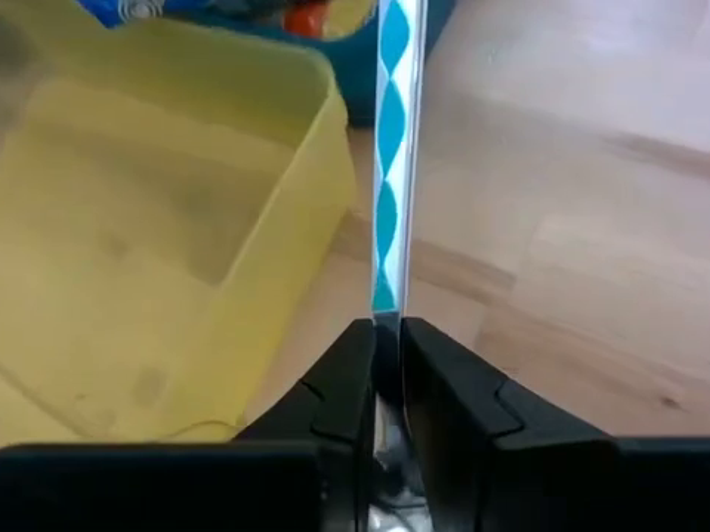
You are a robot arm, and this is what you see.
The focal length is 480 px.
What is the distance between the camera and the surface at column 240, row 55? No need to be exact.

20 centimeters

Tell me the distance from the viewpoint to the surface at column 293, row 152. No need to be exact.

24 centimeters

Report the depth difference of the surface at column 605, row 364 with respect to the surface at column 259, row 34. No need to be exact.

-3 centimeters

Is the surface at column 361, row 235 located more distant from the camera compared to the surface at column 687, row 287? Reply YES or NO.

YES

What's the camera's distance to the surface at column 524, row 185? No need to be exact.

20 centimeters

